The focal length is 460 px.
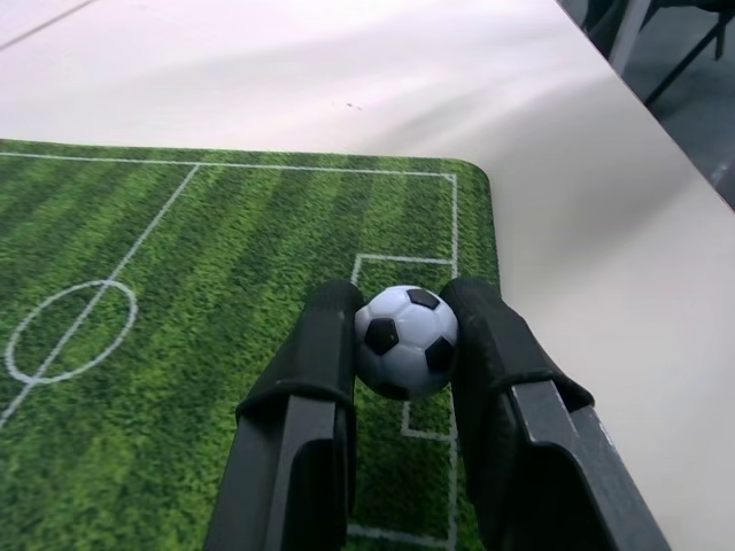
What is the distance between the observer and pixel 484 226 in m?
0.158

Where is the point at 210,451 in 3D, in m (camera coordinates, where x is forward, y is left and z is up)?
(0.103, 0.036, -0.040)

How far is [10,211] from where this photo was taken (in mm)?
191

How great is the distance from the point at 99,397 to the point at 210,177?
0.363 ft

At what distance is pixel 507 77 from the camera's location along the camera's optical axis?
0.264m

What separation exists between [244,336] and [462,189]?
10.0cm

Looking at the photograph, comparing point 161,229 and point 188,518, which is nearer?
point 188,518

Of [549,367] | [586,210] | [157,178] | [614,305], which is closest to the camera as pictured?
[549,367]

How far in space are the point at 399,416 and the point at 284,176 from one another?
0.403 feet

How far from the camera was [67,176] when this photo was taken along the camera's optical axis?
20.9 centimetres

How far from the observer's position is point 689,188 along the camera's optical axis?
17.0 cm

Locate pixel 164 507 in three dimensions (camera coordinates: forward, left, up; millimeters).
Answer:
(95, 43, -49)

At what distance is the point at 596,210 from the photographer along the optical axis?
0.163 metres

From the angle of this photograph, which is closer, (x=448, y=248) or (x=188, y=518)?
(x=188, y=518)

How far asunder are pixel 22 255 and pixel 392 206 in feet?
0.457

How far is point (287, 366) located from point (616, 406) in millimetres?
82

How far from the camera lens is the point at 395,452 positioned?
100mm

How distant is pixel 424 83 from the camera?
264mm

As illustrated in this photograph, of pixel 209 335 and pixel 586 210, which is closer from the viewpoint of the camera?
pixel 209 335

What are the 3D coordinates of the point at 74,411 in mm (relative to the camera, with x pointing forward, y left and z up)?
(114, 75, -34)

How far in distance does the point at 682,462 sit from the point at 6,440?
156 millimetres

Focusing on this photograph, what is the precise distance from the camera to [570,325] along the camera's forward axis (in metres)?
0.124

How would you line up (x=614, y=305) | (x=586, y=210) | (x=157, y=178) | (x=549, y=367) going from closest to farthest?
(x=549, y=367) → (x=614, y=305) → (x=586, y=210) → (x=157, y=178)
